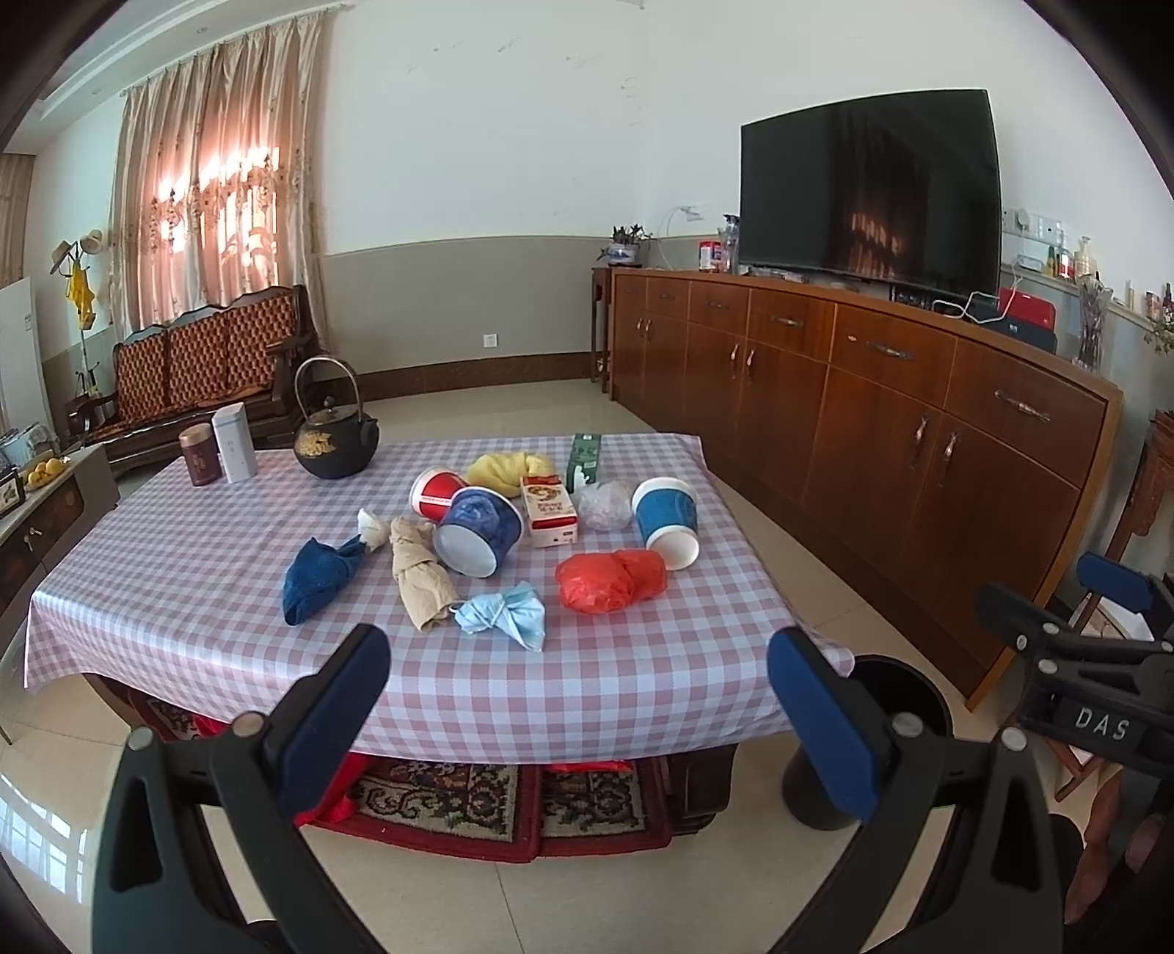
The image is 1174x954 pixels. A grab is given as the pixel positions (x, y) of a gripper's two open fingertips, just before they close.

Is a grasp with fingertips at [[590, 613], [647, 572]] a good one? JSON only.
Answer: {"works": false, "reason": "too_narrow"}

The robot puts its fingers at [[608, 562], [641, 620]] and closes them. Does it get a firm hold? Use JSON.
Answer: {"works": true}

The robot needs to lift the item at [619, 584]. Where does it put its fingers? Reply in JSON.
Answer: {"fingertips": [[550, 583], [644, 602]]}

